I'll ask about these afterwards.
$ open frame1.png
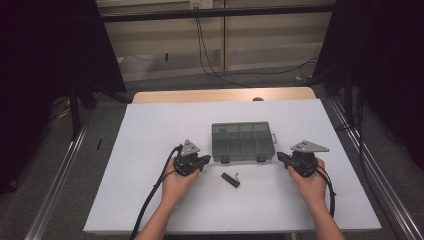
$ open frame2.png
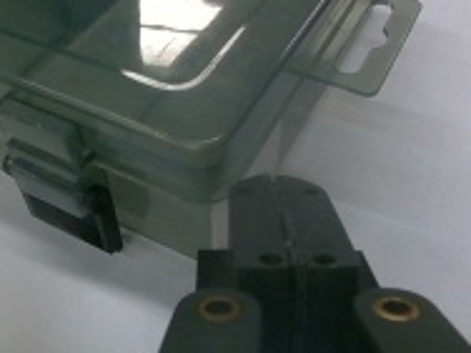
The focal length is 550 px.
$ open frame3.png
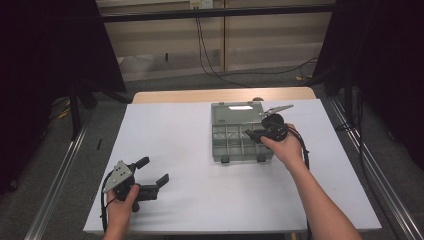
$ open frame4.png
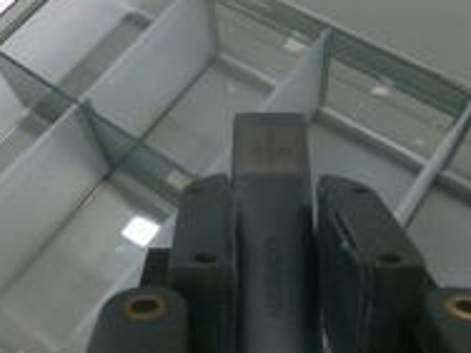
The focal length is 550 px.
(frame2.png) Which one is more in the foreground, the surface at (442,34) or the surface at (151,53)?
the surface at (151,53)
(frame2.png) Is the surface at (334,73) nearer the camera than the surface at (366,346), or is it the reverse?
the surface at (366,346)
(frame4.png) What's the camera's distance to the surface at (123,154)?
173 mm
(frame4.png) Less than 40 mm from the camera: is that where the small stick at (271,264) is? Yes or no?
no
